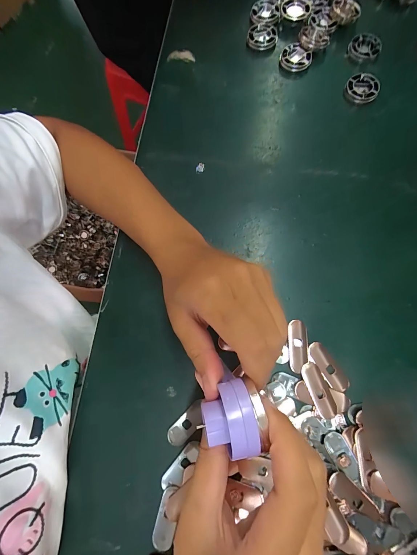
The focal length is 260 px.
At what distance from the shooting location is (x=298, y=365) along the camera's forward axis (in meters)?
0.26

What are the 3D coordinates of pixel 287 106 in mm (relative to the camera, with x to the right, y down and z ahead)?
(102, -220, 340)

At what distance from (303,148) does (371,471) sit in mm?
345

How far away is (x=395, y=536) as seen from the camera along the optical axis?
219 mm

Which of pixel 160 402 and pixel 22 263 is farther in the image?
pixel 160 402

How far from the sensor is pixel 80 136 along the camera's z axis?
11.55 inches

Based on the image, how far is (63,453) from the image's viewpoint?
0.24m

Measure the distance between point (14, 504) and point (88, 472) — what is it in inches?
2.69

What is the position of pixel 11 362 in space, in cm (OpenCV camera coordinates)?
(-15.3, 6.7, 20.6)

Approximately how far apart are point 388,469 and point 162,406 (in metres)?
0.21

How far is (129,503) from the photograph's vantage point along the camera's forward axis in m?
0.24

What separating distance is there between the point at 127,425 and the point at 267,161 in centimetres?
32.7

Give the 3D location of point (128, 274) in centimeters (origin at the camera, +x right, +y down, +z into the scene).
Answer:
(-8.7, -0.3, 29.0)

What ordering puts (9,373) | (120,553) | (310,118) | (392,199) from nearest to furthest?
1. (9,373)
2. (120,553)
3. (392,199)
4. (310,118)

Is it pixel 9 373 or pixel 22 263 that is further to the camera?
pixel 22 263

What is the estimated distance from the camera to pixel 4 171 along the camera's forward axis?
8.75 inches

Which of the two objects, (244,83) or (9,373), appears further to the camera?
(244,83)

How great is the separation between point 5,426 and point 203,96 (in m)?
0.41

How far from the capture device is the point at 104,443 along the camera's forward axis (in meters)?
0.26

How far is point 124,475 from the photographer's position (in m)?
0.25

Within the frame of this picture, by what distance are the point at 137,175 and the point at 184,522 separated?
0.28m

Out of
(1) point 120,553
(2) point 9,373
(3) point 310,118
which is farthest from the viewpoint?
(3) point 310,118

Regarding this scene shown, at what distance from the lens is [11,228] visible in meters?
0.24
